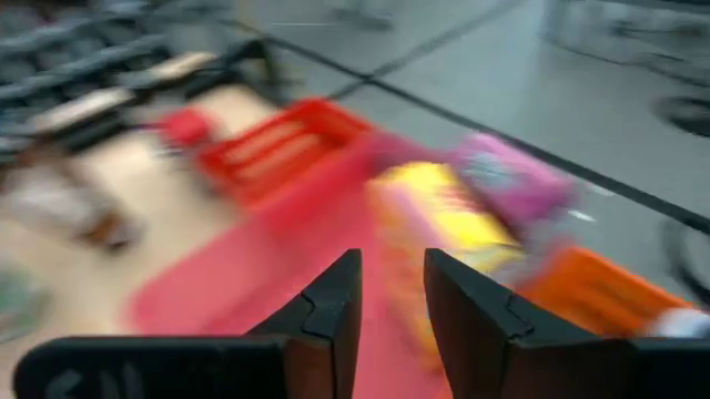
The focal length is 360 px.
[request] Check: the pink pouch located at (505,182) lies to the left of the end effector?
(A) Yes (B) No
[reply] B
[request] Along the approach axis only, how far from the fingertips to the pink pouch located at (505,182)?
(A) 2 inches (B) 3 inches (C) 7 inches
[reply] B
